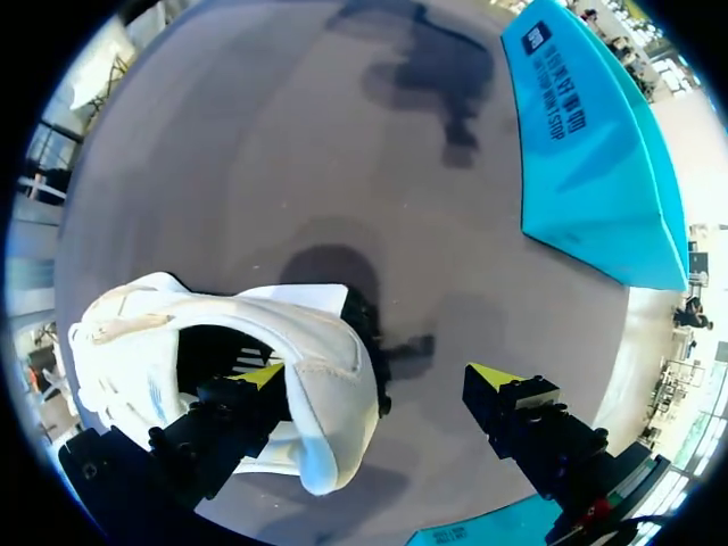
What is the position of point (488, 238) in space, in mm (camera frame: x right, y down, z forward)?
(92, -35, 187)

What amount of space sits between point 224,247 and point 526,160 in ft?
0.92

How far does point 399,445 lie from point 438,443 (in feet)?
0.13

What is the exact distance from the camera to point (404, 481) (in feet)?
0.60

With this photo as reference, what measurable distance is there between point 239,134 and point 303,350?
18.5 centimetres

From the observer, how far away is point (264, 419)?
7.1 centimetres

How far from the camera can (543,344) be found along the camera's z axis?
20.4 centimetres

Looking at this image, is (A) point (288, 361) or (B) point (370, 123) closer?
(A) point (288, 361)

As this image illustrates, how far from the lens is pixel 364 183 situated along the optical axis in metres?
0.17

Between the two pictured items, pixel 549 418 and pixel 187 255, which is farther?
pixel 187 255

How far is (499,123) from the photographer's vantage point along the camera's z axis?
188 millimetres

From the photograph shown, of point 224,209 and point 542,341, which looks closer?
point 224,209

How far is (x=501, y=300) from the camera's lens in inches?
7.51

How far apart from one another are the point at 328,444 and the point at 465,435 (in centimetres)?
19.9

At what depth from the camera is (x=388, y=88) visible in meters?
0.17

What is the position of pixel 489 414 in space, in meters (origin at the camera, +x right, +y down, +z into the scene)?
(0.042, 0.052, 0.075)

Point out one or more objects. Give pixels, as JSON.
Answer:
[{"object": "blue wall", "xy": [592, 159]}]

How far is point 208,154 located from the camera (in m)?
0.14
